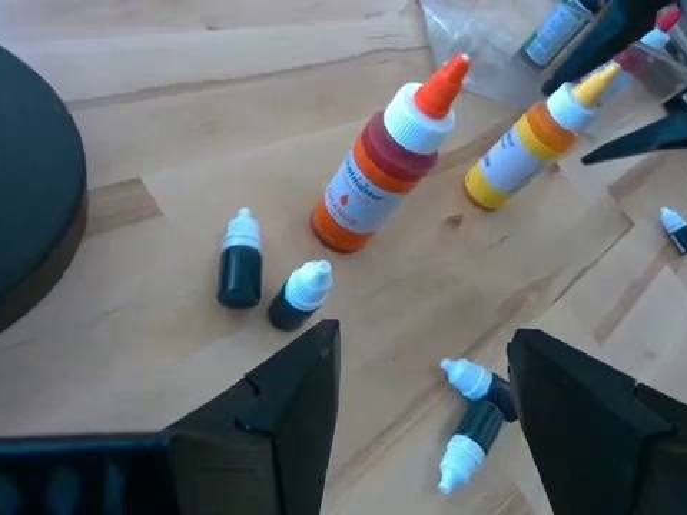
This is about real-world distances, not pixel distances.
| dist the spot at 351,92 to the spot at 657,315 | 30 cm |
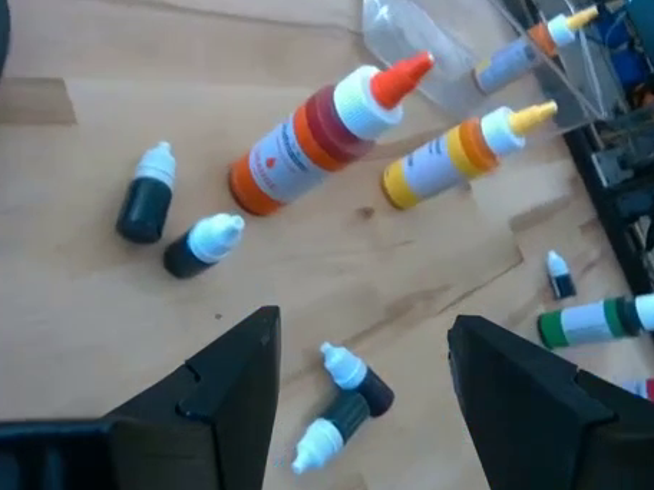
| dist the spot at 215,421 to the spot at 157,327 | 15 cm |
